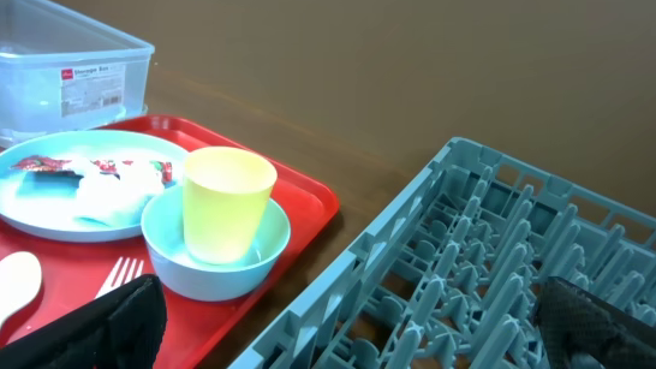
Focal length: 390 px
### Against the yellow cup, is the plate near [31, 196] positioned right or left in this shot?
left

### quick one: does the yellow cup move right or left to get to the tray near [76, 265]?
left

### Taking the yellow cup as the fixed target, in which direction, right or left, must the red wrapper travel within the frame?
right

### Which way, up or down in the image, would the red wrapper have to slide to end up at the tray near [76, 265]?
down

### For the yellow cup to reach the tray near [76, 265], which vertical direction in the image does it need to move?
down

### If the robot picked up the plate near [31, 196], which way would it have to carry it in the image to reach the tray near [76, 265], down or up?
down

